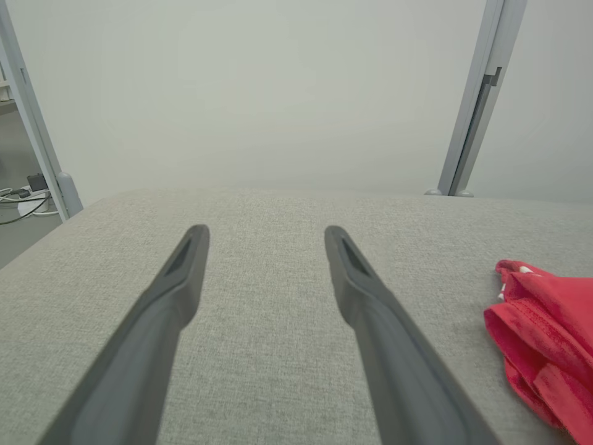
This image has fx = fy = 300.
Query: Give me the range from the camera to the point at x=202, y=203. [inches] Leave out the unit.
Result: 16.0
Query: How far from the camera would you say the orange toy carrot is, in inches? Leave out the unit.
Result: not in this picture
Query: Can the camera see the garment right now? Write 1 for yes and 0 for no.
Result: 1
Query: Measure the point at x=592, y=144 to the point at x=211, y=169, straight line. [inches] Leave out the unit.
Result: 33.5
